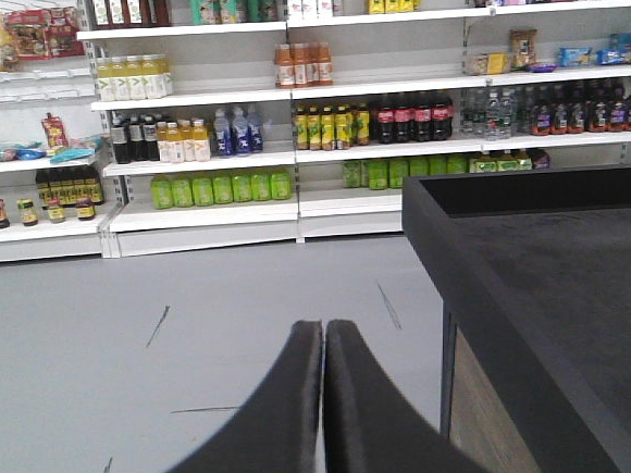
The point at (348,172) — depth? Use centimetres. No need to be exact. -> 280 centimetres
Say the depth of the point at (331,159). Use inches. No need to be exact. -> 99 inches
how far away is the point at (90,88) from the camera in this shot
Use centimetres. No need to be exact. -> 265 centimetres
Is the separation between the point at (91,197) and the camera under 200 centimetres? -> No
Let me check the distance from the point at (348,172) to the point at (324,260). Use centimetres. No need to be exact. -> 60 centimetres
